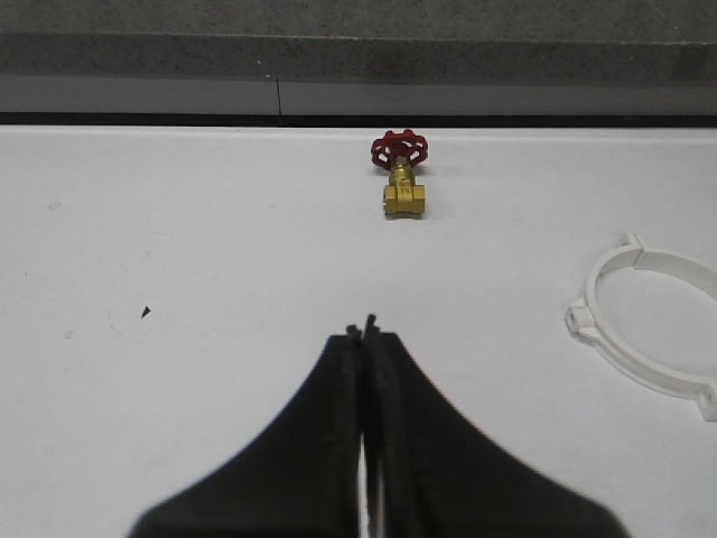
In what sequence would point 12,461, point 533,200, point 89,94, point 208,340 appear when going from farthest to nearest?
1. point 89,94
2. point 533,200
3. point 208,340
4. point 12,461

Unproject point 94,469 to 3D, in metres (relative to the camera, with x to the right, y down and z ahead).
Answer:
(-0.155, 0.131, 0.323)

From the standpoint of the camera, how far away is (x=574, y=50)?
49.7cm

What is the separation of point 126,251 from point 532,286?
1.056 feet

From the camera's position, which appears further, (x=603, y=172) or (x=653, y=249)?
(x=603, y=172)

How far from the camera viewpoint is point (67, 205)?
0.474 m

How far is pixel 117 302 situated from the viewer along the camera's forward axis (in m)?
0.406

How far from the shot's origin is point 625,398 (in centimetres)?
36.3

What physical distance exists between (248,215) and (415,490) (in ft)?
1.388

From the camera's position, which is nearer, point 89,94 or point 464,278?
point 464,278

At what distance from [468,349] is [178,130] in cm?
35.9

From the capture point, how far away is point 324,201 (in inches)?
19.20

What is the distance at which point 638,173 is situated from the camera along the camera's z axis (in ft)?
1.718

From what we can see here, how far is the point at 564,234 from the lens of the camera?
46.6cm

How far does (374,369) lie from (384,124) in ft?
1.598

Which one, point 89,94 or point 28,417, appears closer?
point 28,417

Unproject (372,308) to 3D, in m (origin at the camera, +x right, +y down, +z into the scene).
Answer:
(0.010, 0.048, 0.409)

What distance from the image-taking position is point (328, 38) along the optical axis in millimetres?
488

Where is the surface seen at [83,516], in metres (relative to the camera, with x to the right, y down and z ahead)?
(-0.152, 0.150, 0.306)

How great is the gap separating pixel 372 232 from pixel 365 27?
19.1 centimetres

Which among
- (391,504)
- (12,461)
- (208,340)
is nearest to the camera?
(391,504)

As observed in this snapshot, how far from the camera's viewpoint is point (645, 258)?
17.28 inches

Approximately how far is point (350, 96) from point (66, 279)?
29.9 centimetres
